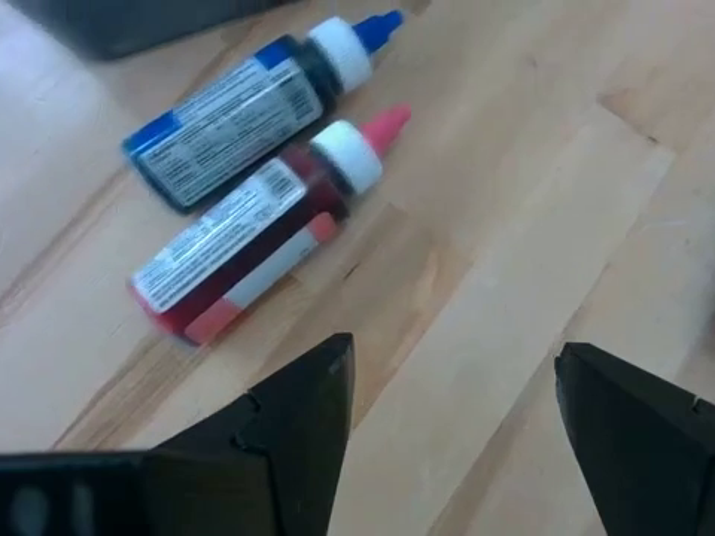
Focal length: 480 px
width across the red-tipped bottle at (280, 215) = 3.4 cm.
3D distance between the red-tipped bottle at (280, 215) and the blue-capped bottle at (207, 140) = 4.0 cm.
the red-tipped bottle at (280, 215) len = 12.0 cm.
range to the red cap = 18.5 cm.
